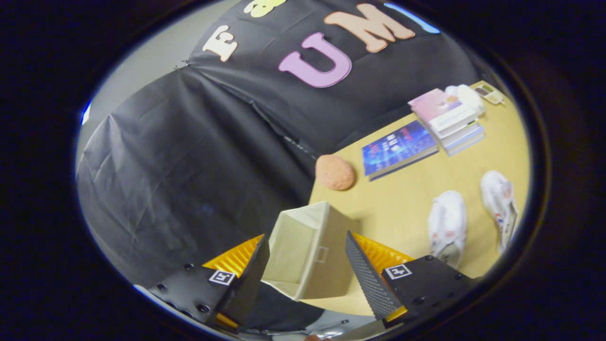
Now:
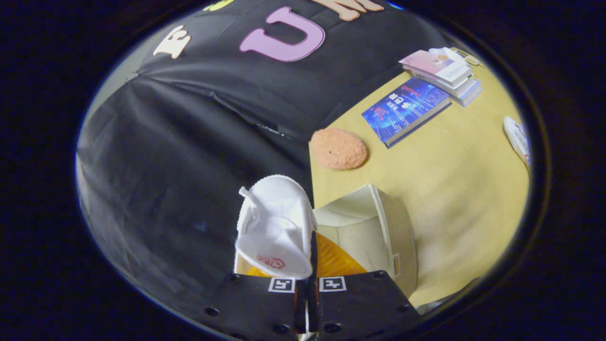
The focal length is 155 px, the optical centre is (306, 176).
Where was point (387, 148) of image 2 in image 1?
[368, 181]
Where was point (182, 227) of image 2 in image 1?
[204, 201]
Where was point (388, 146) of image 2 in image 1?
[370, 179]
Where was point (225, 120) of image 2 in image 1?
[258, 129]
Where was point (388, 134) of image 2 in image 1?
[371, 170]
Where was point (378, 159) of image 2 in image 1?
[359, 188]
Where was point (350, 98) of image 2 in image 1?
[366, 128]
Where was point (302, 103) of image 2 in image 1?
[324, 126]
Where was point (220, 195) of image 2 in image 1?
[241, 186]
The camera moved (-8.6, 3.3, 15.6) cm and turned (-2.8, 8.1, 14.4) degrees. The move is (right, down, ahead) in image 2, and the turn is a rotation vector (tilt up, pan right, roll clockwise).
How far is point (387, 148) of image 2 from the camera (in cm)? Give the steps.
Match in image 1: (368, 181)
Lens distortion: too large to triangulate
Depth: about 39.1 cm
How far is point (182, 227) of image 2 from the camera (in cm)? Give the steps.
Match in image 1: (204, 201)
Lens distortion: too large to triangulate
Depth: about 33.4 cm
